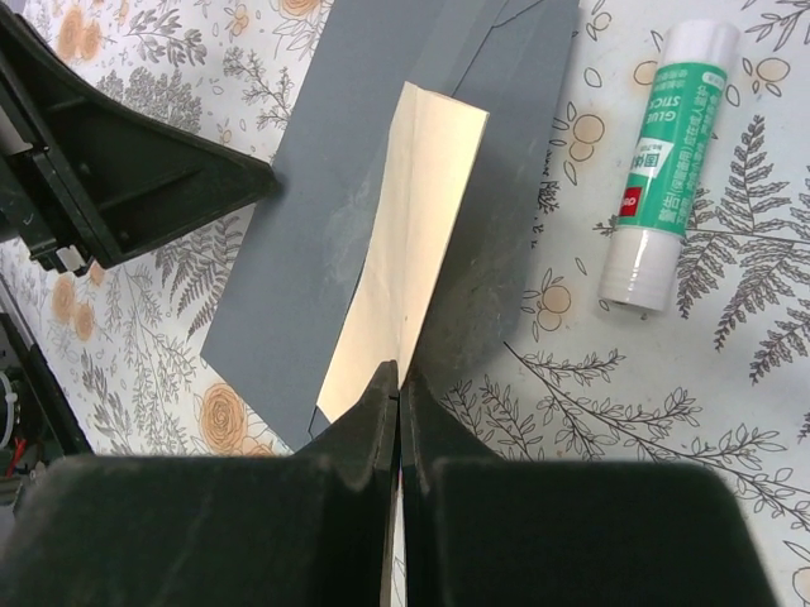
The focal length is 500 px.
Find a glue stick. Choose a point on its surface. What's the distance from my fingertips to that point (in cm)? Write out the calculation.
Where the fingertips would meet: at (400, 373), depth ≈ 14.9 cm
Glue stick: at (699, 49), depth ≈ 13.7 cm
Ahead = object depth - fingertip depth = 13.7 - 14.9 = -1.2 cm
Right of the fingertips ≈ 8.3 cm
Down from the fingertips ≈ -9.2 cm
Straight-line distance = √(ahead² + right² + down²) = √((-1.2)² + 8.3² + (-9.2)²) = 12.4 cm
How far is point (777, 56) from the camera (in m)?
0.142
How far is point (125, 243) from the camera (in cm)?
21.0
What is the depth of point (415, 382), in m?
0.126
